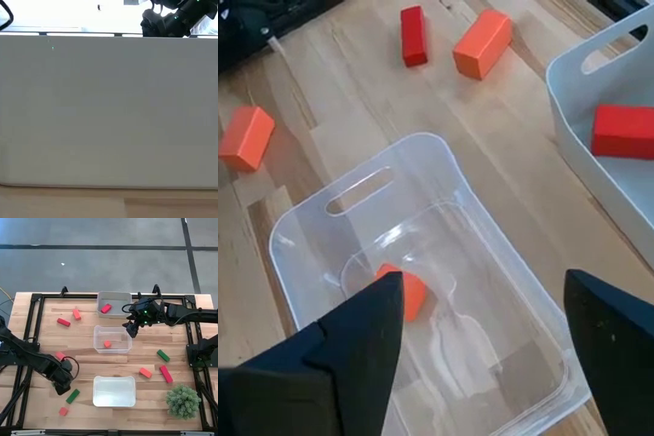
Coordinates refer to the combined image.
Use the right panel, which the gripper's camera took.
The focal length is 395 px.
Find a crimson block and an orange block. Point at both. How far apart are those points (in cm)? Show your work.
Crimson block: pixel (636, 128), depth ≈ 29.2 cm
Orange block: pixel (413, 294), depth ≈ 29.0 cm
Difference in the image plane ≈ 20.6 cm
Depth difference = 29.2 − 29.0 = 0.2 cm
Straight-line distance = √(difference in the image plane² + depth difference²) = √(20.6² + 0.2²) = 20.6 cm
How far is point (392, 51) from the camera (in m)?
0.437
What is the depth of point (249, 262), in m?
0.358
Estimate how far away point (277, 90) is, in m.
0.450
